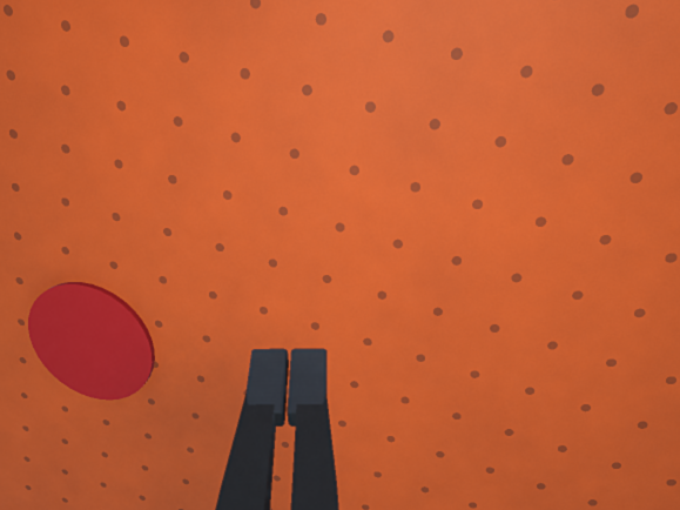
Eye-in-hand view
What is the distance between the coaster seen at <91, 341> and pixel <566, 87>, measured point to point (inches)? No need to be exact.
It comes to 13 inches.

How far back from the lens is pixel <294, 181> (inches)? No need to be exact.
10 inches from the camera.

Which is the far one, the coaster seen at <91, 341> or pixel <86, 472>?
The more distant is pixel <86, 472>.

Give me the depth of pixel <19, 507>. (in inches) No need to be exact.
17 inches.

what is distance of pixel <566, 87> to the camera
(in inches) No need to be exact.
Looks like 9 inches.

